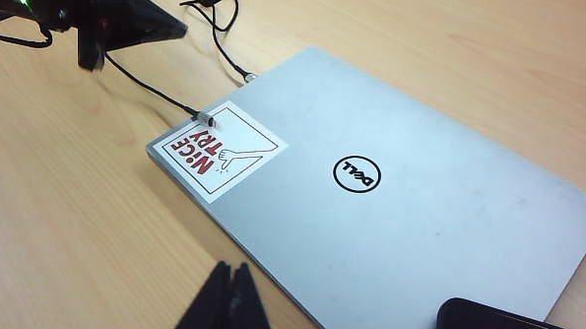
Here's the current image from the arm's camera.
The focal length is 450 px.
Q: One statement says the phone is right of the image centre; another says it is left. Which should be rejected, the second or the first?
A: the second
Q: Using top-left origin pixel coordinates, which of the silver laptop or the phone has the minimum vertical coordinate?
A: the silver laptop
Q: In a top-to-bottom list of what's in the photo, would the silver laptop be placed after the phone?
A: no
